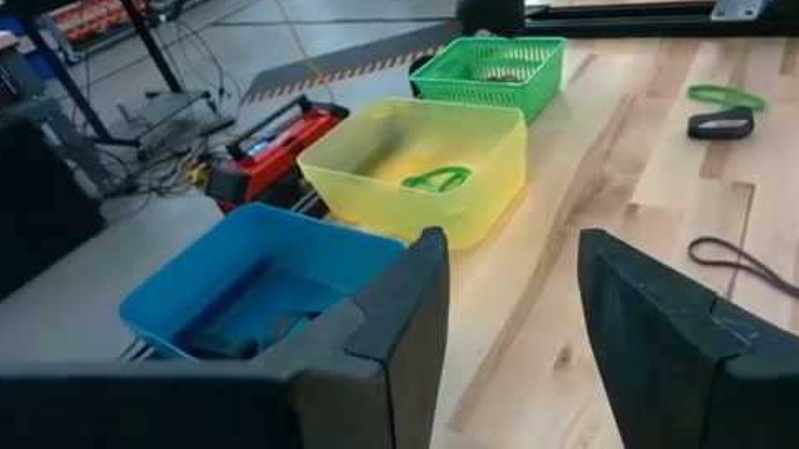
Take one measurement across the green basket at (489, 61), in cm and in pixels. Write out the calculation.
Real size ≈ 16.4 cm
Edges: (413, 80), (559, 80)
Apparent size = 559 − 413 = 146 px
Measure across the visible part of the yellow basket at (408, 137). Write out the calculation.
Real size ≈ 20.6 cm
Edges: (299, 159), (523, 182)
Apparent size = √((523 − 299)² + (182 − 159)²) = 225 px
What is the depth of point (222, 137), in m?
2.895
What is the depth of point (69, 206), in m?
2.237
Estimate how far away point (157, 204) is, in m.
2.418
